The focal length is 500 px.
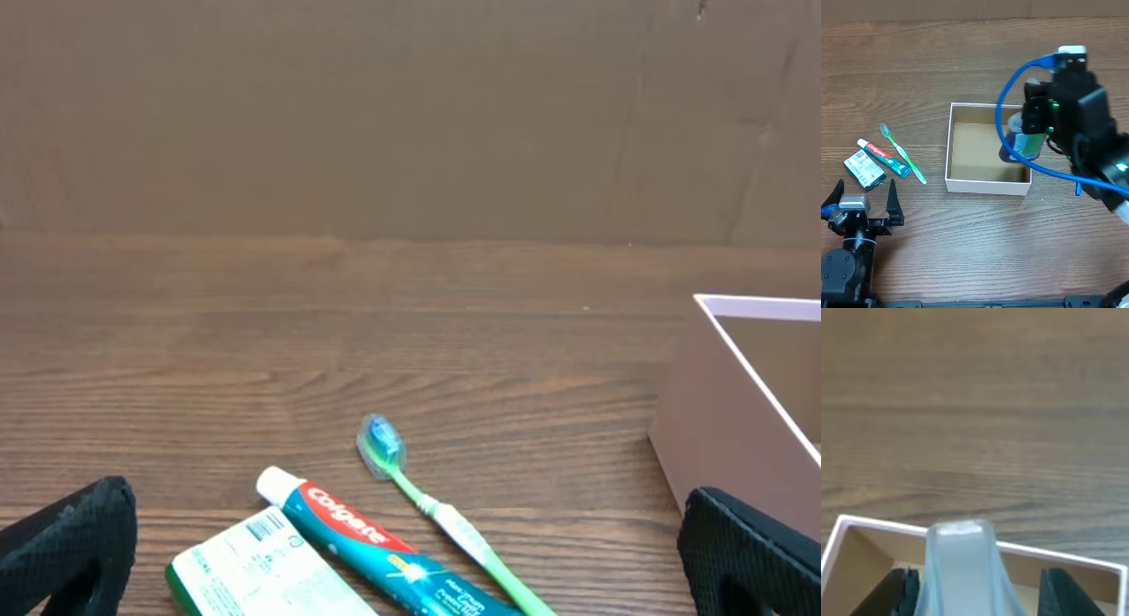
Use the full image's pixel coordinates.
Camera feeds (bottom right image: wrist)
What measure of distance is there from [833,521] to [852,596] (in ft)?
0.370

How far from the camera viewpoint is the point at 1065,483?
0.426 meters

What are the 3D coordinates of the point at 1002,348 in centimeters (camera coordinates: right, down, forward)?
(2.8, -11.7, 50.6)

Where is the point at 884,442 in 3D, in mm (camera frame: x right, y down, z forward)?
(-88, -20, 485)

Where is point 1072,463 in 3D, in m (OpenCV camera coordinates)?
(0.084, 0.001, 0.432)

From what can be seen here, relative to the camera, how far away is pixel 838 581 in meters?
0.341

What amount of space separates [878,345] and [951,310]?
9.1 centimetres

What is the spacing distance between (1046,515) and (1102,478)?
0.184 ft

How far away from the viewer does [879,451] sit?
48.2cm

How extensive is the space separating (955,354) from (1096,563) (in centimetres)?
29.7

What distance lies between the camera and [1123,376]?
0.459 m

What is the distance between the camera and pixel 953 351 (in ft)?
1.700

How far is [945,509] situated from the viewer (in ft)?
1.442

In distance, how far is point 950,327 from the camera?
534 millimetres

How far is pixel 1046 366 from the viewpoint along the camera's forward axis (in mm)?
483

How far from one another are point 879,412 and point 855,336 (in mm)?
118

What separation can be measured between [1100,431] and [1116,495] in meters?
0.061

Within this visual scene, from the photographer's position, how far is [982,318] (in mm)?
530
